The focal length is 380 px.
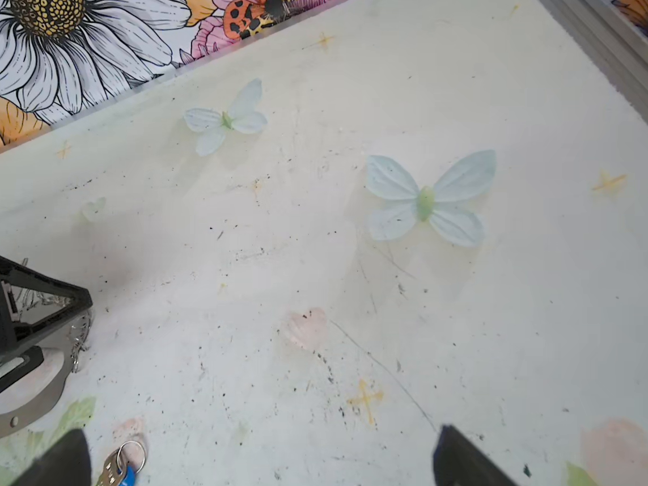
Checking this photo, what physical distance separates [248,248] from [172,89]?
0.886 feet

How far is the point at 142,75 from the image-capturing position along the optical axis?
52.1cm

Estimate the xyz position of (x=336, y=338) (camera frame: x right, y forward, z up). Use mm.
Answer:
(7, 303, -69)

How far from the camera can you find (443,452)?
93 millimetres

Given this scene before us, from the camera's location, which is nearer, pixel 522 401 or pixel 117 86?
pixel 522 401

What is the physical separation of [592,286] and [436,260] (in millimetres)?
95

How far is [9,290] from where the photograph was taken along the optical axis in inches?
8.71

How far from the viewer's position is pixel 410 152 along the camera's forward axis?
362 mm

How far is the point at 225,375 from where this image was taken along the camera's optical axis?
0.305 metres

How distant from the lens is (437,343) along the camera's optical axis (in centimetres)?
28.9

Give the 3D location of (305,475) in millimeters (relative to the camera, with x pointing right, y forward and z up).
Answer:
(-15, 267, -149)

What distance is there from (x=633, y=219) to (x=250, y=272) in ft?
0.926

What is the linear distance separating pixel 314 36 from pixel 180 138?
0.660ft

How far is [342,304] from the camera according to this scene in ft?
1.028

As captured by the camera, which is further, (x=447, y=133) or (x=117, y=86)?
(x=117, y=86)

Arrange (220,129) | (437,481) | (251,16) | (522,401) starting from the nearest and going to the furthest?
(437,481) → (522,401) → (220,129) → (251,16)

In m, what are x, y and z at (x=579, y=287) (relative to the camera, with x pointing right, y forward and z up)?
(0.167, 0.290, -0.027)

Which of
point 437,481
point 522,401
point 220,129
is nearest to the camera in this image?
point 437,481

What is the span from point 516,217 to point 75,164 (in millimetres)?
502

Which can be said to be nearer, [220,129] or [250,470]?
[250,470]

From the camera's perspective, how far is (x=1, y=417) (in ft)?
1.063

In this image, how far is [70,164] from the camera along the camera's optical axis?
1.516 feet

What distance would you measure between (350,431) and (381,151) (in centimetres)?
22.6
